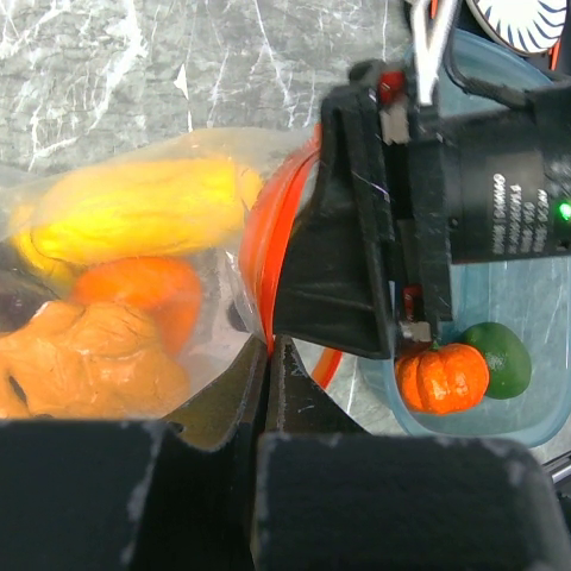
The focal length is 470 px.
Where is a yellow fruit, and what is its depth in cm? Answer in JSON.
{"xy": [106, 213], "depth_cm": 24.4}
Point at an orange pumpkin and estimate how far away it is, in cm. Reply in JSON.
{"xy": [441, 381], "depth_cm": 38.5}
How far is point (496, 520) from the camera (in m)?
0.029
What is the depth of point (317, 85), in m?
0.424
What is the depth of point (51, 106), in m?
0.317
